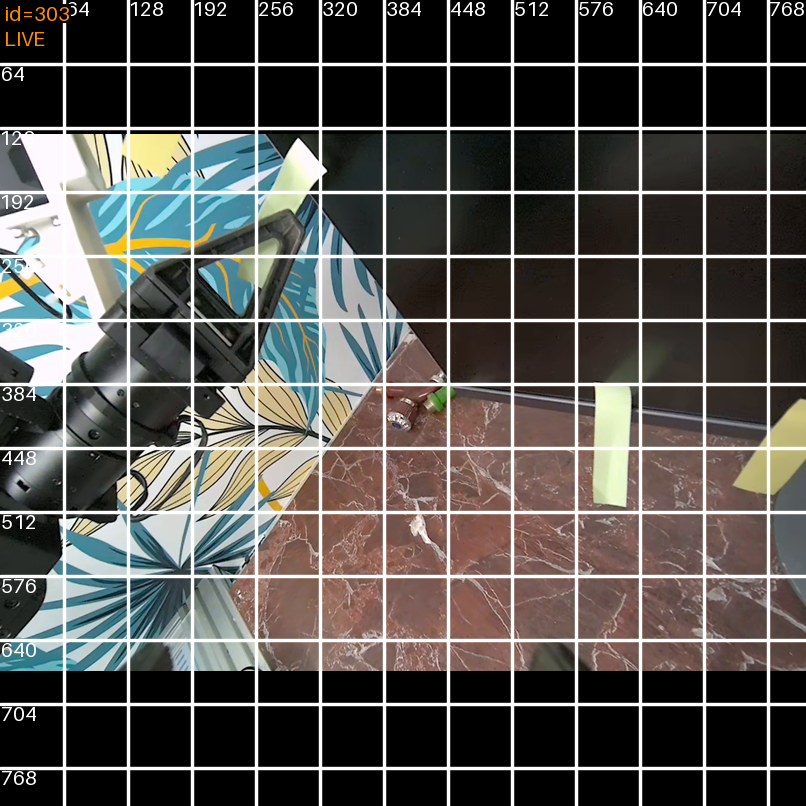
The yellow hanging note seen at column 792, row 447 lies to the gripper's right.
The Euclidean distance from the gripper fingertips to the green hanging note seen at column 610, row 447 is 23cm.
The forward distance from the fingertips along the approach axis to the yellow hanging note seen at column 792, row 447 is 13cm.
